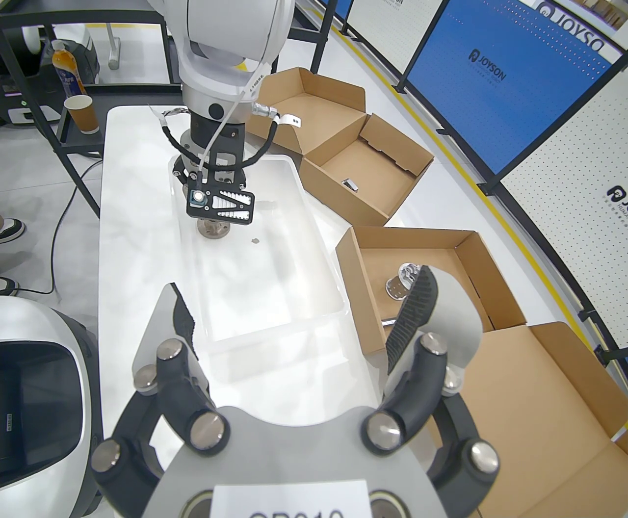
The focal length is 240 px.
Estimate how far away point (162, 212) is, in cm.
38.8
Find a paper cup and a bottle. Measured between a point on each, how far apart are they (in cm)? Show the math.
Paper cup: pixel (79, 107), depth: about 64.5 cm
Bottle: pixel (66, 67), depth: about 64.2 cm
Offset in the image plane: about 16.1 cm
Depth offset = 64.5 - 64.2 = 0.3 cm
Straight-line distance = sqrt(offset in the image plane^2 + depth offset^2) = sqrt(16.1^2 + 0.3^2) = 16.1 cm
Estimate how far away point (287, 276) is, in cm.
39.5
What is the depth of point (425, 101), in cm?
177.0
